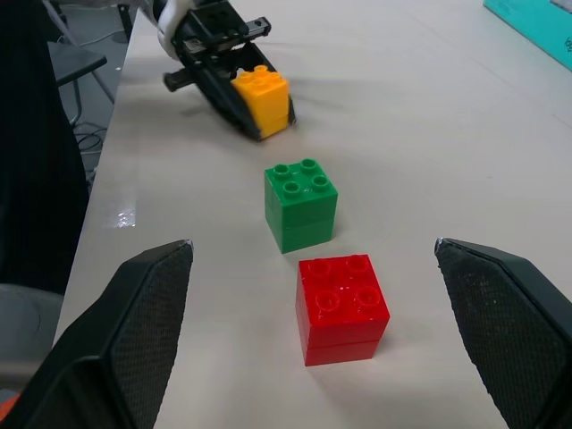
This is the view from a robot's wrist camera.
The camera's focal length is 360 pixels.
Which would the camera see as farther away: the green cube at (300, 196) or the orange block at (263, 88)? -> the orange block
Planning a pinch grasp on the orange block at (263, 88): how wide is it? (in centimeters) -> Probably around 3.3 centimeters.
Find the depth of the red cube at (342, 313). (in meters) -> Roughly 0.132 meters from the viewpoint.
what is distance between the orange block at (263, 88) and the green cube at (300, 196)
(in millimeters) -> Looks like 108 millimeters.
